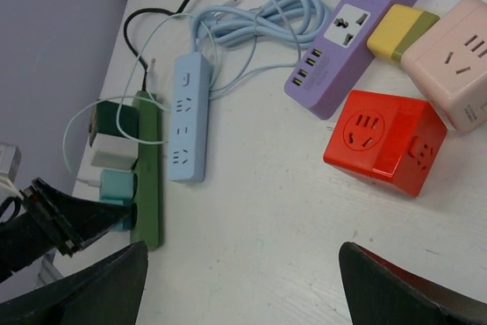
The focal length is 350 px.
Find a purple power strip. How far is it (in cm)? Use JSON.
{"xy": [338, 58], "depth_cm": 30.6}
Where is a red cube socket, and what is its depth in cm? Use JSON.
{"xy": [386, 140], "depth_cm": 23.4}
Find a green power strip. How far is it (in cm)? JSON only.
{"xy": [148, 198], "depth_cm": 48.3}
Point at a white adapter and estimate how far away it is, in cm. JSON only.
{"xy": [462, 64], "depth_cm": 21.2}
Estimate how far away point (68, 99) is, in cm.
72.1
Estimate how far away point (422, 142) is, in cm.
23.8
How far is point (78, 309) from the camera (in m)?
0.090
